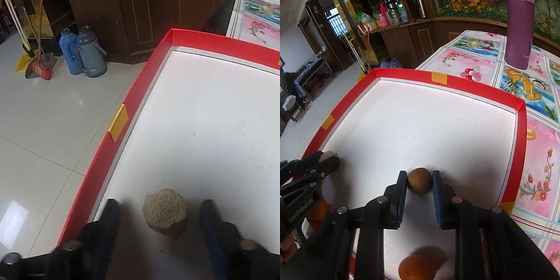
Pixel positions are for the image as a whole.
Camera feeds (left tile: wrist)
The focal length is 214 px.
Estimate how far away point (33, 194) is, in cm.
96.5
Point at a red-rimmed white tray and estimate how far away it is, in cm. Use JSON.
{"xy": [231, 45], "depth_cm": 19.4}
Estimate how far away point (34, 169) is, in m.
1.050
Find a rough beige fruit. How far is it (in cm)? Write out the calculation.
Position in the image: (165, 214)
Endpoints: (142, 204), (186, 218)
Apparent span = √((186 − 142)² + (218 − 204)²) = 46 px
Real span ≈ 2.5 cm
Depth = focal length × real span / apparent span = 214 × 2.5 / 46 = 11.6 cm
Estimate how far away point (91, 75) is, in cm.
141.8
